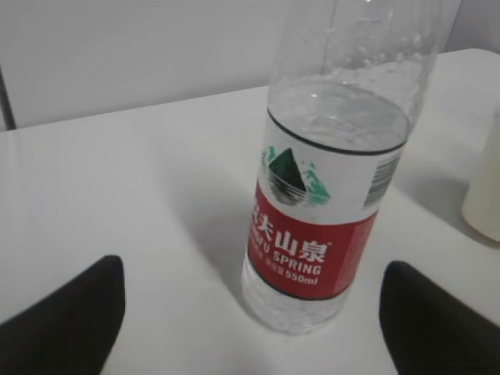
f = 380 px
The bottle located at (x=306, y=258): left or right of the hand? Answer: right
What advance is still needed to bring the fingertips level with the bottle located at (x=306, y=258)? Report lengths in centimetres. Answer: around 4.5cm
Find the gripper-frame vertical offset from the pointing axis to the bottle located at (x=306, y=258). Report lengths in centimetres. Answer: down 2.3cm
